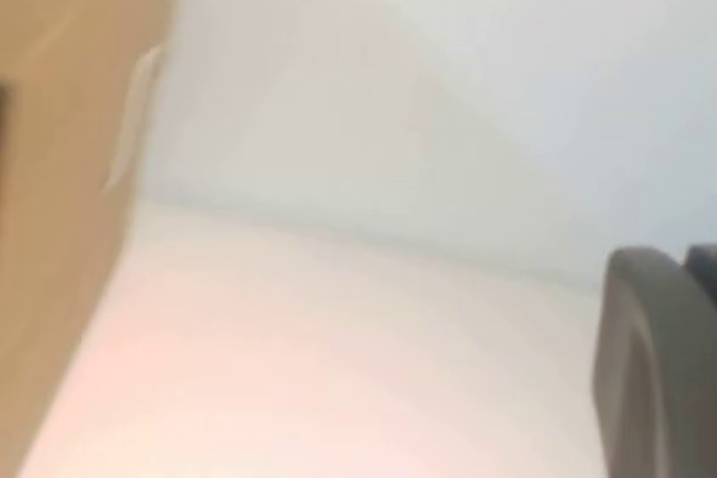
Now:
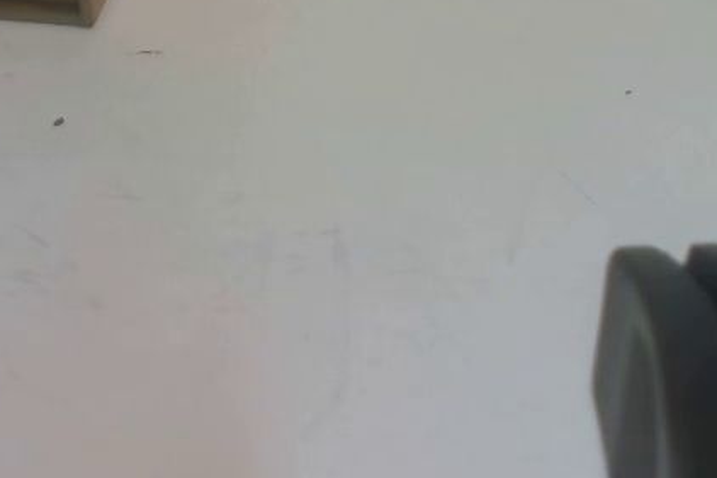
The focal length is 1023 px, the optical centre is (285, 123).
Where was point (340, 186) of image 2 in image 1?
out of view
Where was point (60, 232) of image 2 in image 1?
out of view
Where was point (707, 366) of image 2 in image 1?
on the gripper
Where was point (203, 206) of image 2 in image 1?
out of view
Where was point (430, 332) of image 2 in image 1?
out of view
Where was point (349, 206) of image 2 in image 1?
out of view
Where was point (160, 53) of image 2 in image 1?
out of view
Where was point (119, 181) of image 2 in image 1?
out of view
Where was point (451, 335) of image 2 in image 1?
out of view
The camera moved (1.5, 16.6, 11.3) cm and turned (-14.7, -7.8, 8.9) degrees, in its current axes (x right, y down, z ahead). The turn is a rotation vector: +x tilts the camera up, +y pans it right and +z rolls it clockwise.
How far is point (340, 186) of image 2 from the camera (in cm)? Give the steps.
In image 1: out of view, so can't triangulate
Depth ≈ 32.2 cm
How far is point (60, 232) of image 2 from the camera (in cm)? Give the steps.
In image 1: out of view, so can't triangulate
Depth ≈ 30.7 cm
